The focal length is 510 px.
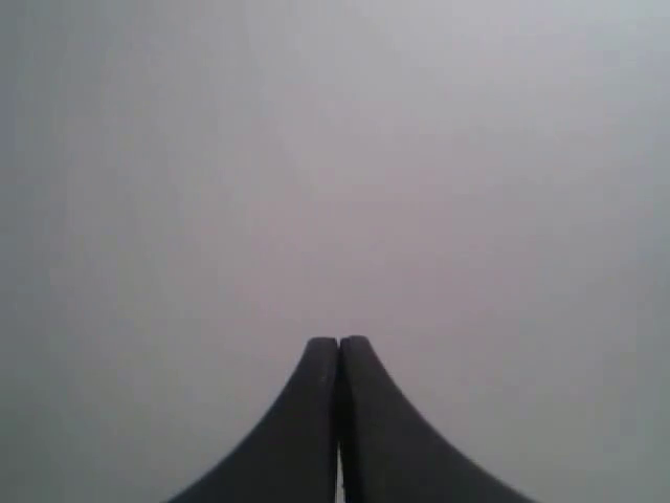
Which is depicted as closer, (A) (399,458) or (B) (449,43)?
(A) (399,458)

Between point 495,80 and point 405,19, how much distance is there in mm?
79

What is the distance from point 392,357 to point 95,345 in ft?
0.76

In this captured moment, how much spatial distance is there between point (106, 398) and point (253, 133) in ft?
0.78

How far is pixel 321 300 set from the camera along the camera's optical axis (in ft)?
1.28

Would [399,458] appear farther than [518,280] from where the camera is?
No

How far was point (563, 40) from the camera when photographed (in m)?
0.37

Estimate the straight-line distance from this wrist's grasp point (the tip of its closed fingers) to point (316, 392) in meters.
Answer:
0.03

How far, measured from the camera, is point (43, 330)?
411mm

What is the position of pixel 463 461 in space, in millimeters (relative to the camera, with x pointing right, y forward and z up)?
(18, 71, -31)

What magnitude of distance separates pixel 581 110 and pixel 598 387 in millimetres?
200

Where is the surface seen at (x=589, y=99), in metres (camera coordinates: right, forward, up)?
(0.182, 0.369, 0.093)

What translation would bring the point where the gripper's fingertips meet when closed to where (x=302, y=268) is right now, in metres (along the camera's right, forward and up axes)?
(-0.025, 0.270, 0.005)

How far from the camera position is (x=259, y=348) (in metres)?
0.40

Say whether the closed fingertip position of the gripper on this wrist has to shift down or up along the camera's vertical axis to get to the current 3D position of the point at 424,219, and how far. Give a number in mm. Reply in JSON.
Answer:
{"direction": "up", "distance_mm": 42}

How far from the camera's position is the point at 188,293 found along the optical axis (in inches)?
15.70

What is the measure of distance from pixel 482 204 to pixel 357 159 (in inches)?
3.81

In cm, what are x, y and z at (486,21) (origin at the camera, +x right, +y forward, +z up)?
(11.0, 37.3, 15.0)

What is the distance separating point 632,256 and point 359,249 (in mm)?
195

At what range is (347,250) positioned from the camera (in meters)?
0.39

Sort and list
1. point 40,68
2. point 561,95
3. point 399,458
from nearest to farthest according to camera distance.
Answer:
point 399,458
point 561,95
point 40,68

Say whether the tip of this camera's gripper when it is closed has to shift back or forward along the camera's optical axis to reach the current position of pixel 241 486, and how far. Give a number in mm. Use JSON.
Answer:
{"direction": "back", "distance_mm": 56}

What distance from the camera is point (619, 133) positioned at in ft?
1.21

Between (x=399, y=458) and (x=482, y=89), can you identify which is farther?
(x=482, y=89)

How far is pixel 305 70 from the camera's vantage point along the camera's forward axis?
1.257 feet

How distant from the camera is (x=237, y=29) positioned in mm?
386

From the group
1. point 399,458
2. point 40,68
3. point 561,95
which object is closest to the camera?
point 399,458
